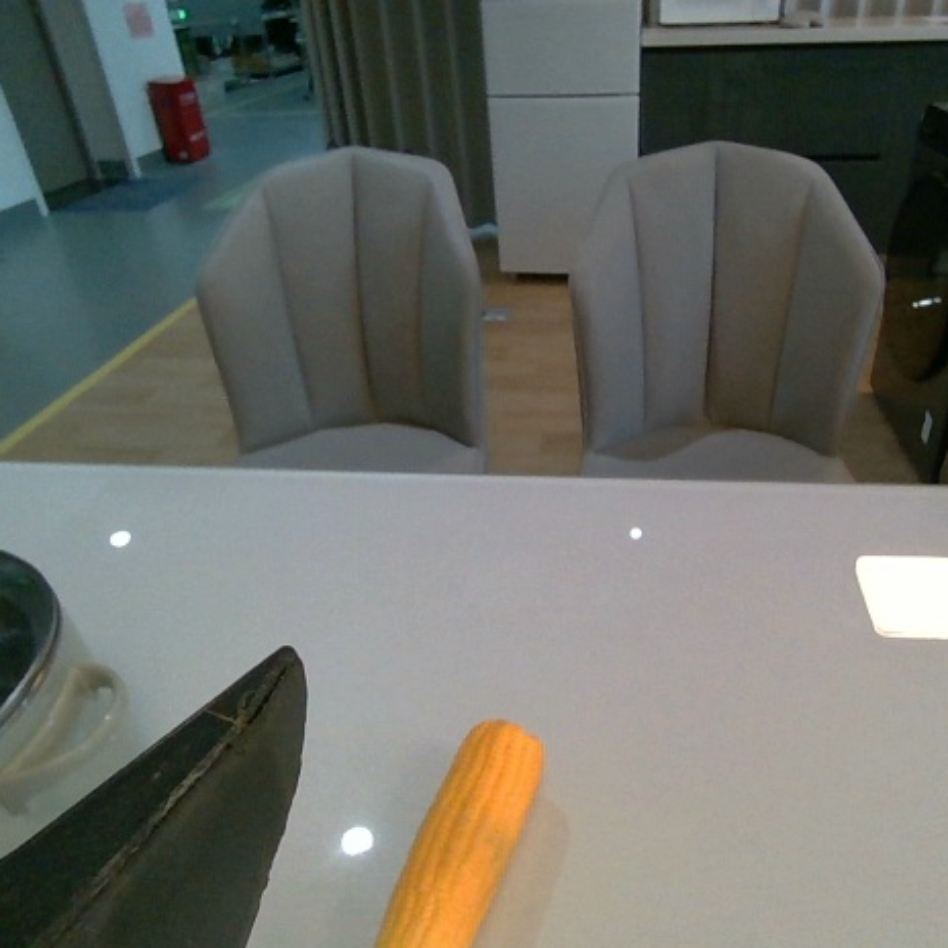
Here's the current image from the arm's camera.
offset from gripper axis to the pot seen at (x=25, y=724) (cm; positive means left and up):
26.4, -20.9
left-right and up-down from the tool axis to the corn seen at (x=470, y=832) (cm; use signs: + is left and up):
6.1, -28.8
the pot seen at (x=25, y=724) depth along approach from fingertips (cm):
19.7
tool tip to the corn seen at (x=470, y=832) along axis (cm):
20.0
